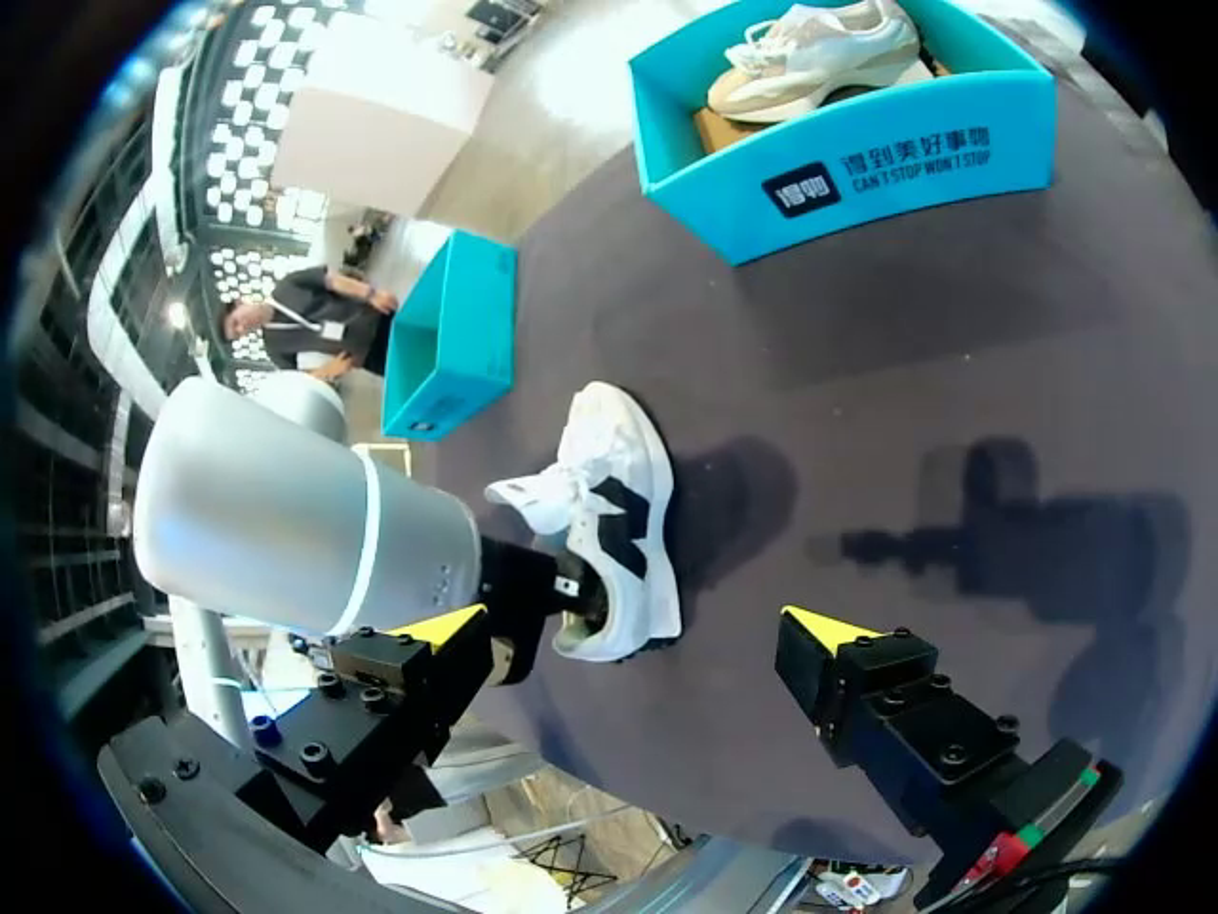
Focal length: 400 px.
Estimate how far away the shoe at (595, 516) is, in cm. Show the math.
Actual size ~ 22.4 cm
Edge pixels: (561, 440), (651, 640)
Size in pixels = sqrt((651 - 561)**2 + (640 - 440)**2) = 219 px
Distance = focal length * actual size / size in pixels = 400 * 22.4 / 219 = 40.9 cm
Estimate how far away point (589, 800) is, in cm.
157.8
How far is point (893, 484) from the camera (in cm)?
26.6
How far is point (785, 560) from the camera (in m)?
0.325
